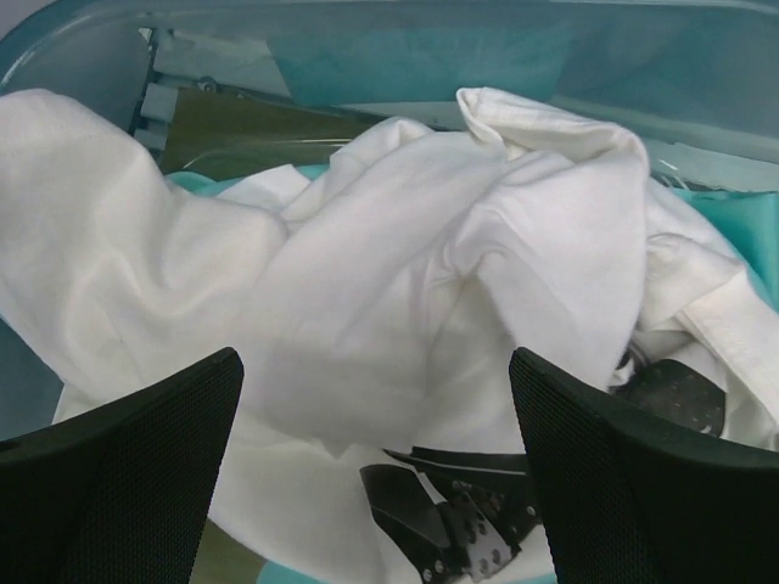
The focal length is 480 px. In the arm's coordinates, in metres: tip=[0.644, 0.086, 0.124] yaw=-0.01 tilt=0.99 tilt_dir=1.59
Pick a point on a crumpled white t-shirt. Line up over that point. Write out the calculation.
Crumpled white t-shirt: at (402, 256)
Where the gripper would land: (375, 357)
Gap right in the picture ≈ 0.009 m
Gap up in the picture ≈ 0.036 m
Picture right, in the arm's axes = (cos(yaw), sin(yaw)) = (cos(-0.01), sin(-0.01)) = (1.000, -0.010)
Picture up, in the arm's axes = (-sin(yaw), cos(yaw)) = (0.010, 1.000)
Move = gap right × picture right + gap up × picture up = 0.009 × (1.000, -0.010) + 0.036 × (0.010, 1.000) = (0.009, 0.036) m
Target = tip + move = (0.644, 0.086) + (0.009, 0.036) = (0.653, 0.122) m
Length of the move = √(0.009² + 0.036²) = 0.037 m
Lined up to begin with (within 0.02 m)? 0.037 ≥ 0.02, so no
